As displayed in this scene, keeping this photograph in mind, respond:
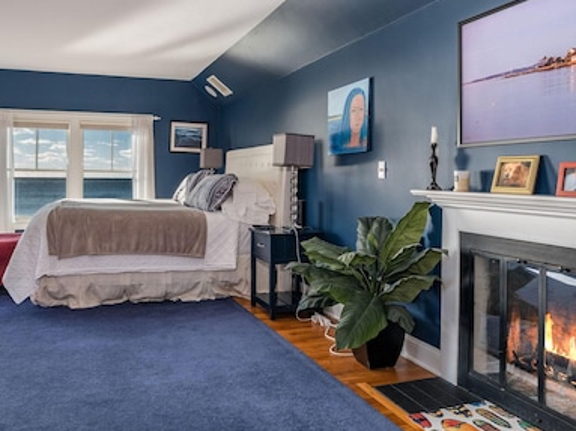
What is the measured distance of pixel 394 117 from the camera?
3339mm

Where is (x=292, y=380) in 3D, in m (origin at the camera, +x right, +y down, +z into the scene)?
(0.01, 0.88, 2.80)

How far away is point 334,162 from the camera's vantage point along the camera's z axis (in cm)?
410

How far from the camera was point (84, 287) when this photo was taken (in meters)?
4.08

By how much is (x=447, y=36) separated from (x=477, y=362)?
1737 mm

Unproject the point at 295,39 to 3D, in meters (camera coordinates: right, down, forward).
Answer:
(0.06, -1.49, 4.21)

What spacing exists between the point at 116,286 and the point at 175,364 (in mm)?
1493

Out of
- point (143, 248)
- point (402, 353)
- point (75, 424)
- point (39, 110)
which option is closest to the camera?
point (75, 424)

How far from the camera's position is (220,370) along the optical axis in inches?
114

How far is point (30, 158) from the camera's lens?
6192 mm

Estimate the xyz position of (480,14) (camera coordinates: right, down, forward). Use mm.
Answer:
(958, -1017, 2602)

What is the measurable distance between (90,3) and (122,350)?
2593mm

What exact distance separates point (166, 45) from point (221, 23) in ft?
3.19

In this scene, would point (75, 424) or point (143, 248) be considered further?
point (143, 248)

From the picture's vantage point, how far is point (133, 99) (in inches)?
260

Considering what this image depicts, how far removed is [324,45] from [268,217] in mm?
1564

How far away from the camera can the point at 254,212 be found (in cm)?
453

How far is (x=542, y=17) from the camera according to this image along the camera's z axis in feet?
7.57

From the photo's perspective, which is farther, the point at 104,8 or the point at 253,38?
the point at 253,38

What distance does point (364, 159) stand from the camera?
3670mm

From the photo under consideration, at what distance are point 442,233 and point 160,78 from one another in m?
5.05

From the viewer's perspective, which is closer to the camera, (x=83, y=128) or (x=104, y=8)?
(x=104, y=8)

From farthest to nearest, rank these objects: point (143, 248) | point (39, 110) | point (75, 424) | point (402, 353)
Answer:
point (39, 110) → point (143, 248) → point (402, 353) → point (75, 424)
